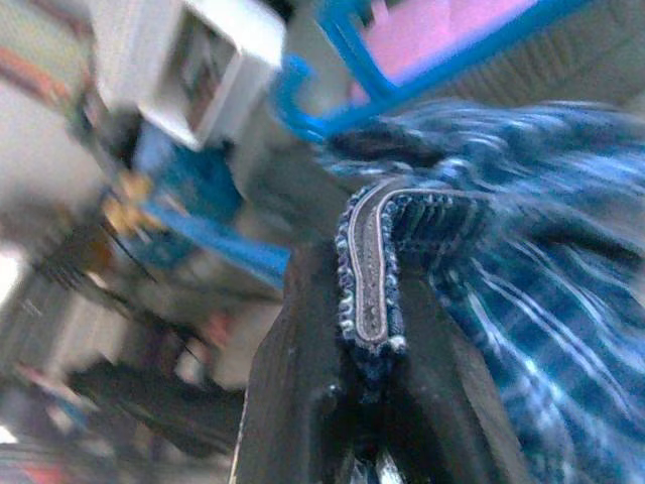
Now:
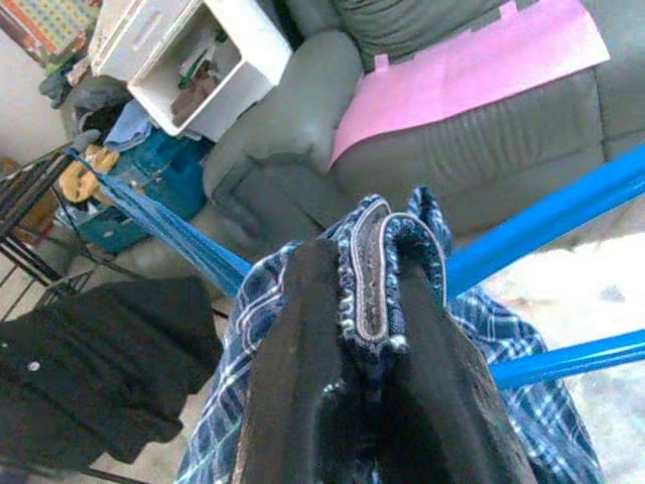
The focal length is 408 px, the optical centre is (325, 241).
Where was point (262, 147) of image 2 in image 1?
[281, 135]
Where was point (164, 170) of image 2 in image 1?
[198, 183]
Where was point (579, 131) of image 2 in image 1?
[623, 19]
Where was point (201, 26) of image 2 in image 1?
[189, 29]
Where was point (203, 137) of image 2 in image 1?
[223, 141]
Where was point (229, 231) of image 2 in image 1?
[272, 224]
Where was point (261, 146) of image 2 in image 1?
[280, 134]
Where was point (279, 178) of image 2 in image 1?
[307, 160]
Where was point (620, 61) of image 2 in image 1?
out of view
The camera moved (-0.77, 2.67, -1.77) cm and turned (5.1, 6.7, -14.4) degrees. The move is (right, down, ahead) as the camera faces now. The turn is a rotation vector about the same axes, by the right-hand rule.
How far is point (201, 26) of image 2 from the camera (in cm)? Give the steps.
In image 1: (189, 29)
Lens distortion: small
Corrected for the turn = (189, 29) rotated by (-5.1, -6.7, 14.4) degrees = (195, 34)
Disparity in y = 34 − 26 = 8 px, too small to triangulate
Estimated depth ≈ 109.7 cm
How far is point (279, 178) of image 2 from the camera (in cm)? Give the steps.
In image 1: (307, 160)
Lens distortion: small
Corrected for the turn = (307, 160) rotated by (-5.1, -6.7, 14.4) degrees = (276, 188)
Disparity in y = 188 − 178 = 10 px
Pixels from centre = 188 − 241 = -53 px
Depth = (focal length × move down − pixels from centre × move ahead) / disparity = (408 × 2.67 − (-53) × (-1.77)) / 10 = (1089.36 − 93.81) / 10 = 995.55 / 10 = 99.6 cm
